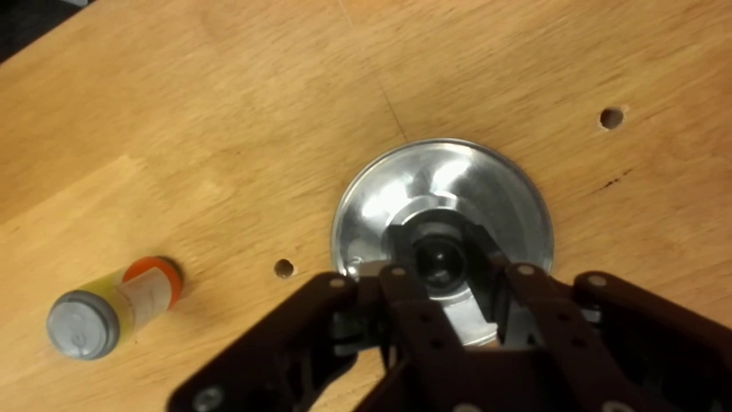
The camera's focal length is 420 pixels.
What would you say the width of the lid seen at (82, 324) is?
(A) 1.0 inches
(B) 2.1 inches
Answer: (A) 1.0 inches
